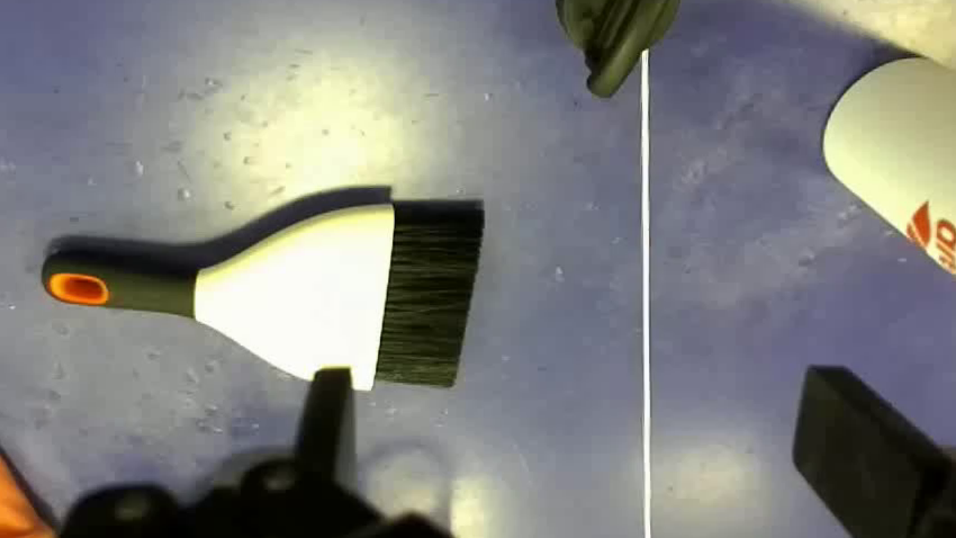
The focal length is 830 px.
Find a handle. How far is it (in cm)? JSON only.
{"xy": [89, 279], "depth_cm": 55.8}
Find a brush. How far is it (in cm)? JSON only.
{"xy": [344, 296], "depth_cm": 57.3}
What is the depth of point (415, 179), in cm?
55.1
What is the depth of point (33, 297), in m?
0.576
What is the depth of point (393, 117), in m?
0.527
